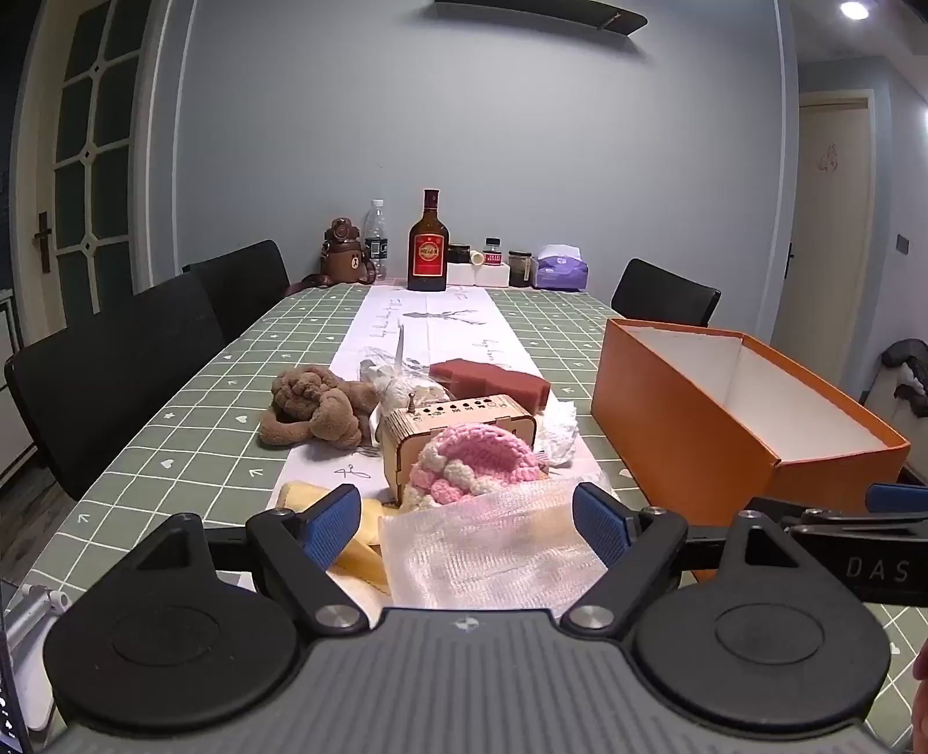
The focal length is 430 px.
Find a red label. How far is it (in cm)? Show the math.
Location: (427, 245)
Opposite edges: (428, 233), (428, 276)
Size in the image = 276 − 233 = 43 px
Actual size ≈ 10.7 cm
Distance from the camera = focal length × actual size / size in the image = 430 × 10.7 / 43 = 107.0 cm
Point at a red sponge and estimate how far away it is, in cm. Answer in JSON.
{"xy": [465, 378], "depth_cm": 43.7}
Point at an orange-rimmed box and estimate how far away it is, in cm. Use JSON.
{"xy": [713, 420], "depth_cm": 27.1}
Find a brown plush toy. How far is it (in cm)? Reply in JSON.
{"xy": [314, 404], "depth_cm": 40.8}
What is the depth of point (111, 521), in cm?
25.7
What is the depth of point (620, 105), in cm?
105.0
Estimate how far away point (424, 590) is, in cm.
22.0
